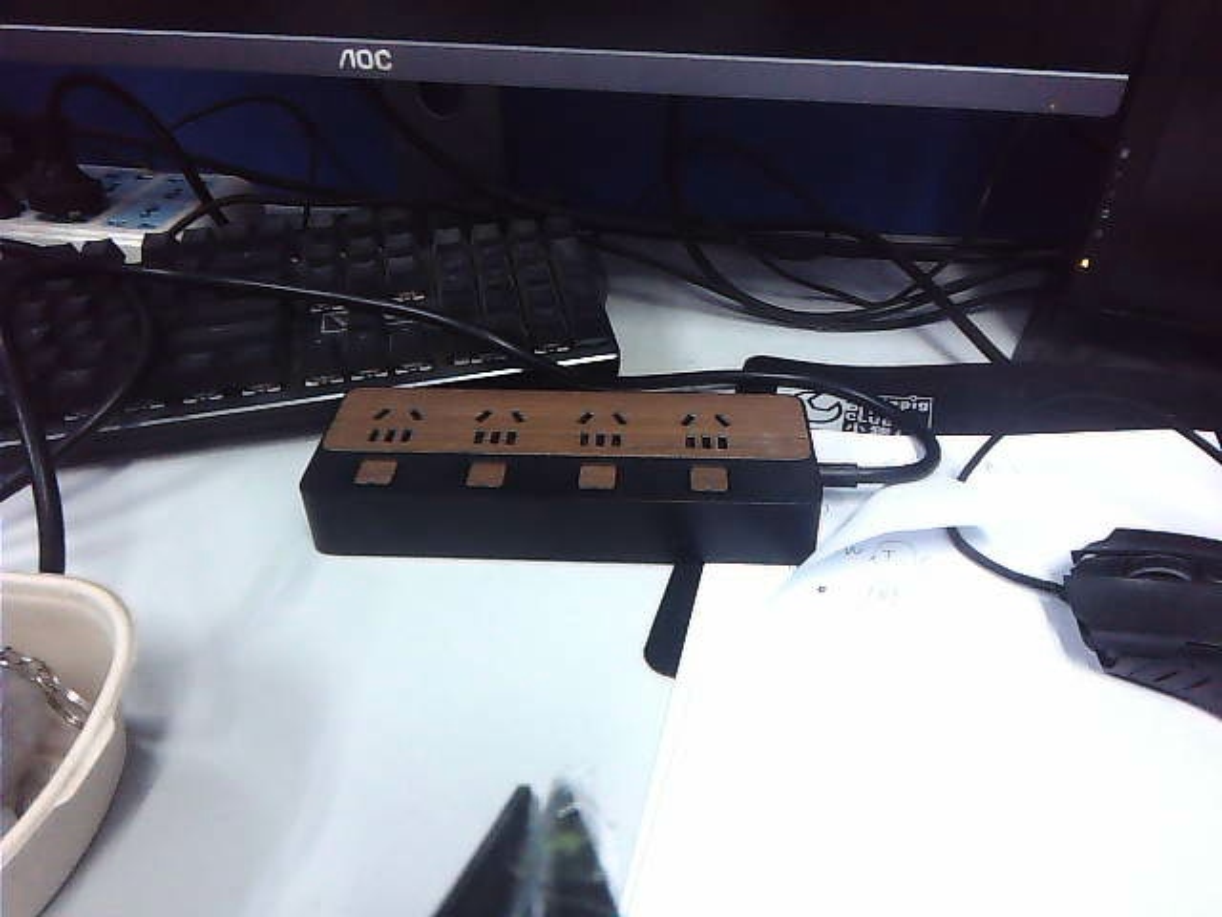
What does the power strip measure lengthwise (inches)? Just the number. 7.6
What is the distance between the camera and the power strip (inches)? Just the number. 12.8
